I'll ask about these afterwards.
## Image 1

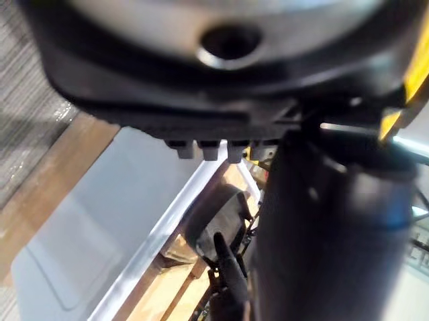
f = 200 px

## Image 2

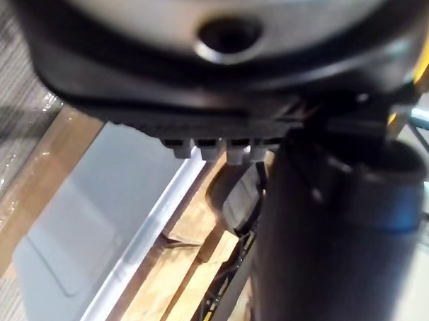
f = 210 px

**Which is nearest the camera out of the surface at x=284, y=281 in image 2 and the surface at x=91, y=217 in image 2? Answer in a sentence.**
Depth-wise, of the surface at x=284, y=281 in image 2 and the surface at x=91, y=217 in image 2, the nearer is the surface at x=284, y=281 in image 2.

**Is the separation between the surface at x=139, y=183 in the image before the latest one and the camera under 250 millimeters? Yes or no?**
no

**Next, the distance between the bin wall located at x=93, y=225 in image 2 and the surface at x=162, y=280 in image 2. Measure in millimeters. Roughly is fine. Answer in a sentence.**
distance from the bin wall located at x=93, y=225 in image 2 to the surface at x=162, y=280 in image 2 is roughly 161 millimeters

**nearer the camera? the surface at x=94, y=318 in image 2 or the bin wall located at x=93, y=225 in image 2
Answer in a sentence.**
Comparing the surface at x=94, y=318 in image 2 with the bin wall located at x=93, y=225 in image 2, the nearer to the camera is the surface at x=94, y=318 in image 2.

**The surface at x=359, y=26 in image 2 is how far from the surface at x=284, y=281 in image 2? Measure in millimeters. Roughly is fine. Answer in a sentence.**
The distance of the surface at x=284, y=281 in image 2 from the surface at x=359, y=26 in image 2 is about 61 millimeters.

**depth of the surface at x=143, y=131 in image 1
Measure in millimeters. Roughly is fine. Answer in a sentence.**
The surface at x=143, y=131 in image 1 sits 68 millimeters from the camera.

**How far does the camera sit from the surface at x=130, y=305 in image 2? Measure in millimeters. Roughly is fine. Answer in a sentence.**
The surface at x=130, y=305 in image 2 lies at roughly 359 millimeters from the camera.

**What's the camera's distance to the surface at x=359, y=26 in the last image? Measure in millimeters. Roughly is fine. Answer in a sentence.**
By my estimate, the surface at x=359, y=26 in the last image is 41 millimeters from the camera.

